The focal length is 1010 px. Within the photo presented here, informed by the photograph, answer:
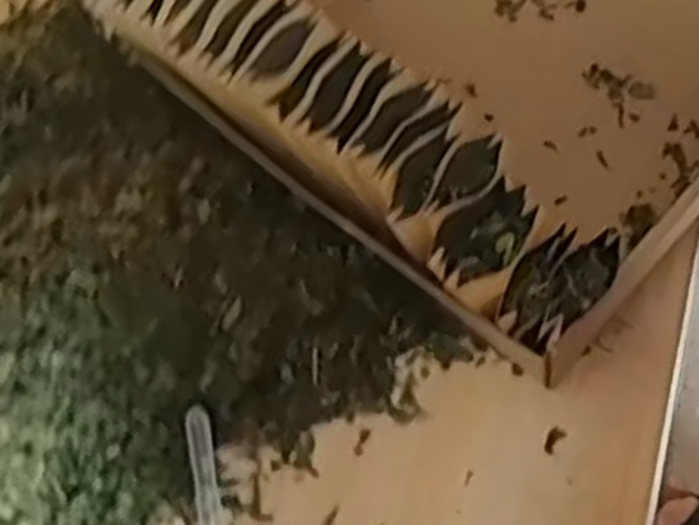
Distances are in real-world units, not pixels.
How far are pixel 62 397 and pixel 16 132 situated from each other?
0.183 m

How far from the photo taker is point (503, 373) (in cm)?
49.7

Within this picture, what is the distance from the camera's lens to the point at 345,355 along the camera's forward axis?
497mm

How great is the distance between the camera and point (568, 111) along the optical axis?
52.4cm

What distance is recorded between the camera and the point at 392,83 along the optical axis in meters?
0.435

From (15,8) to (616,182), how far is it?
352mm

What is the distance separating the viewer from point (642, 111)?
0.516m

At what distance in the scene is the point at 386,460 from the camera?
0.496 m

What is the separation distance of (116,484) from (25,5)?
0.924 feet

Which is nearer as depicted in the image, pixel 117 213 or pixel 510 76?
pixel 117 213

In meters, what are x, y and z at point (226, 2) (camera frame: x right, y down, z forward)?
(-0.053, -0.116, 0.465)

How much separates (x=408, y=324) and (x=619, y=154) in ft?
0.463

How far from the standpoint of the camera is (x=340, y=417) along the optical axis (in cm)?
50.6

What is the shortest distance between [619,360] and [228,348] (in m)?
0.190

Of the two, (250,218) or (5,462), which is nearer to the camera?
(5,462)

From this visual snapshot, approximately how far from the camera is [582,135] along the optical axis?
1.701 feet

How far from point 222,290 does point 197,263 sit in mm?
17

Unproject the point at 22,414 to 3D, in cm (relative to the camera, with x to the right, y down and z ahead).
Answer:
(-13.4, 6.4, 44.5)

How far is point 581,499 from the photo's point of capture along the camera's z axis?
0.471 m

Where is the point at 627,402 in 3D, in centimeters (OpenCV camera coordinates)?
(13.7, 6.9, 48.4)
